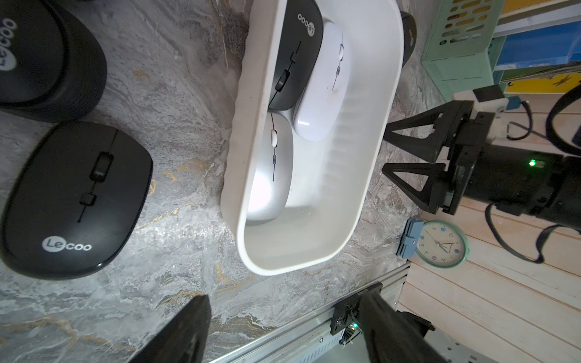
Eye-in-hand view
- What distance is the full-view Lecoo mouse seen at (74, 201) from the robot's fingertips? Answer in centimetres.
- 12.9 centimetres
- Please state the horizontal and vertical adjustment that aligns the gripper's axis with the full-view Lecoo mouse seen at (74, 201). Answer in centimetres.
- 12.0 centimetres to the left and 2.8 centimetres up
